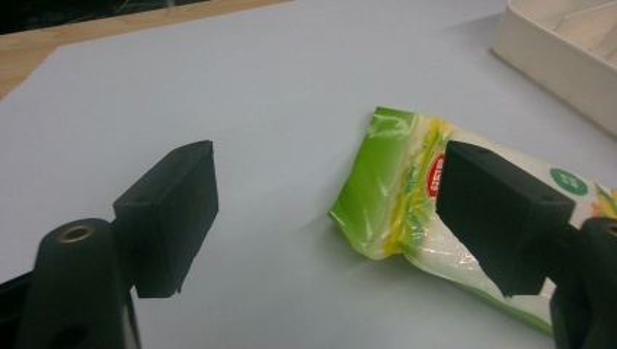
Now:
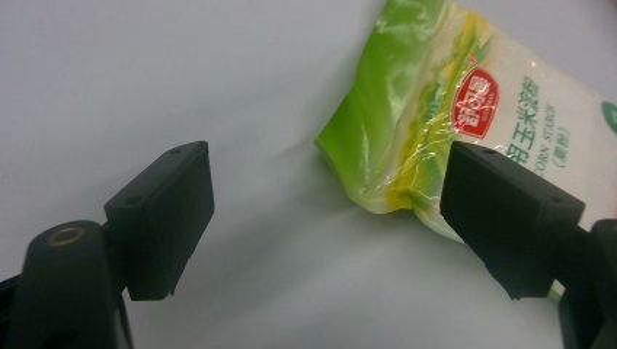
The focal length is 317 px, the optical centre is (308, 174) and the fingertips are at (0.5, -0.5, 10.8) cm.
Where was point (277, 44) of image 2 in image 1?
[297, 153]
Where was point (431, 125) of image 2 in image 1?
[411, 195]
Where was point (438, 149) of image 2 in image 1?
[418, 211]
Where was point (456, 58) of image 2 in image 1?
[425, 149]
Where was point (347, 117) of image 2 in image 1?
[349, 195]
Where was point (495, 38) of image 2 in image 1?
[454, 133]
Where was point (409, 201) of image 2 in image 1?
[401, 249]
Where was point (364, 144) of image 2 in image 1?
[364, 212]
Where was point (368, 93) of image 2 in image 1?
[363, 178]
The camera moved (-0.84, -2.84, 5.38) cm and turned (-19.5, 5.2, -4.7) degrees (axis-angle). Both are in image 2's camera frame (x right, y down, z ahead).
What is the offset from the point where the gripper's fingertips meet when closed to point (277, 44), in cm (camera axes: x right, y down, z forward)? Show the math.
In image 1: (297, 153)
Lens distortion: small
Without the rotation = (297, 153) rotated by (19.5, -5.2, 4.7) degrees = (272, 35)
Disparity in y = 35 − 44 = -9 px, too small to triangulate
Depth ≈ 17.2 cm
Right of the camera = (x − centre x) × depth / focal length = (277 − 308) × 17.2 / 317 = -1.7 cm
Down from the camera = (y − centre y) × depth / focal length = (44 − 174) × 17.2 / 317 = -7.1 cm
From the fingertips = (right, down, depth) − fingertips = (-1.7, -7.1, 17.2) − (0.5, -0.5, 10.8) = (-2.2, -6.6, 6.4) cm
Would closing now pinch that exact spot? no
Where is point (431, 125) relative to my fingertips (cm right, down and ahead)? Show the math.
In image 1: (411, 195)
Lens distortion: small
Without the rotation = (411, 195) rotated by (19.5, -5.2, 4.7) degrees = (385, 93)
Disparity in x = 385 − 431 = -46 px
Pixels from centre = 385 − 308 = 77 px
Depth = (focal length × move right − pixels from centre × move ahead) / disparity = (317 × (-0.84) − 77 × 5.38) / (-46) = (-266.28 − 414.26) / (-46) = -680.54 / (-46) = 14.8 cm
Right of the camera = (x − centre x) × depth / focal length = (431 − 308) × 14.8 / 317 = 5.7 cm
Down from the camera = (y − centre y) × depth / focal length = (125 − 174) × 14.8 / 317 = -2.3 cm
From the fingertips = (right, down, depth) − fingertips = (5.7, -2.3, 14.8) − (0.5, -0.5, 10.8) = (5.2, -1.8, 4.0) cm
Would closing now pinch that exact spot? no
